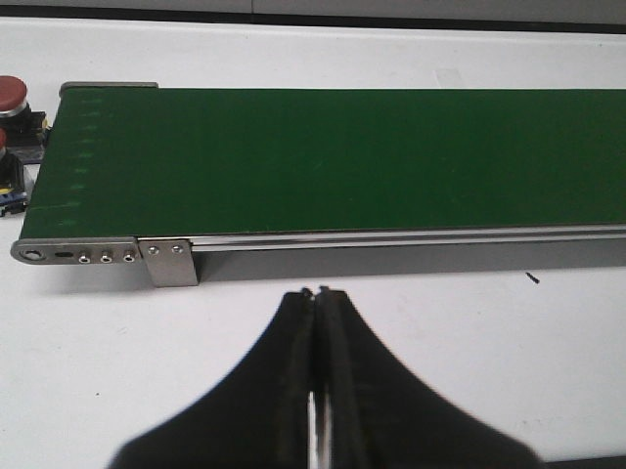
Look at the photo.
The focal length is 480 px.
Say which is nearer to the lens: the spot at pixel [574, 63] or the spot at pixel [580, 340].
the spot at pixel [580, 340]
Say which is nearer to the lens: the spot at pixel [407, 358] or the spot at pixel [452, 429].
the spot at pixel [452, 429]
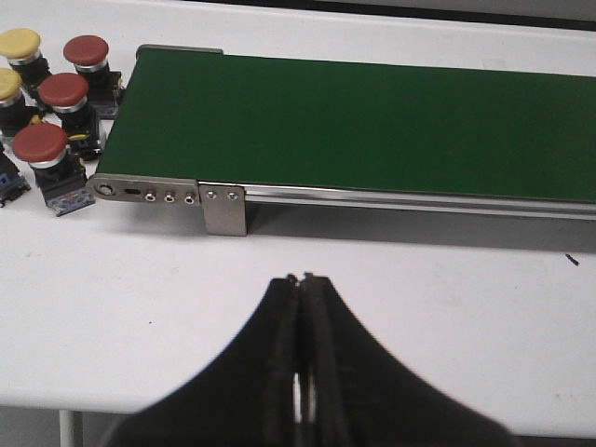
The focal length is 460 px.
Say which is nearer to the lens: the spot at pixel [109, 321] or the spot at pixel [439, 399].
the spot at pixel [439, 399]
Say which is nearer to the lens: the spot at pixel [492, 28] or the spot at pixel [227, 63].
the spot at pixel [227, 63]
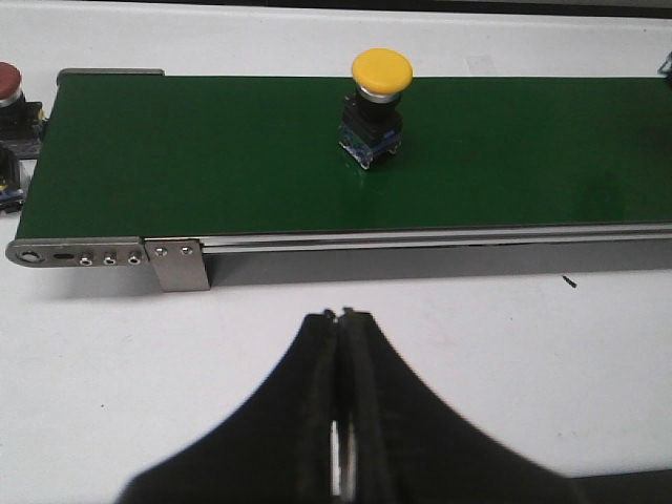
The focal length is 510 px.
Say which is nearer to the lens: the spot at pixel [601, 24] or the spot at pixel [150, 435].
the spot at pixel [150, 435]
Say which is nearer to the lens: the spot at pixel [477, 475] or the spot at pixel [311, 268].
the spot at pixel [477, 475]
